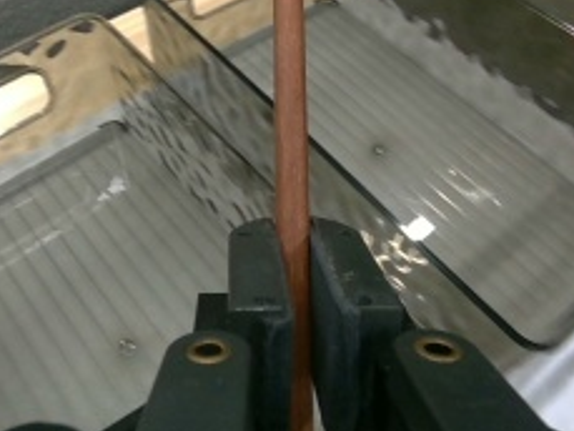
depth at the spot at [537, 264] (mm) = 290
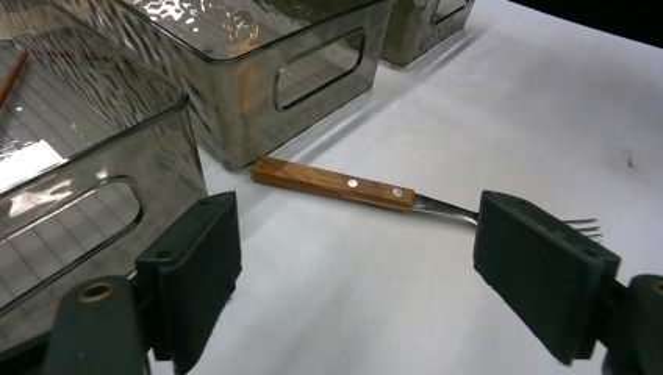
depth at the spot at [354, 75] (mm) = 251
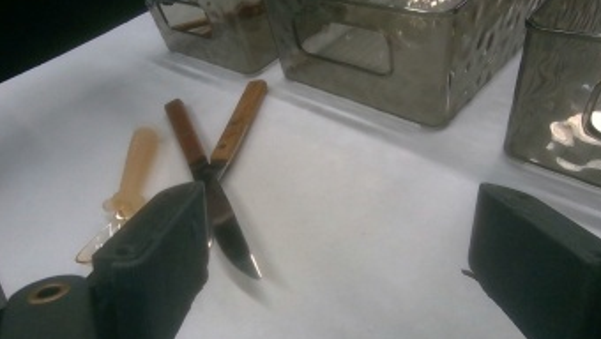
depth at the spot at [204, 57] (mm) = 378
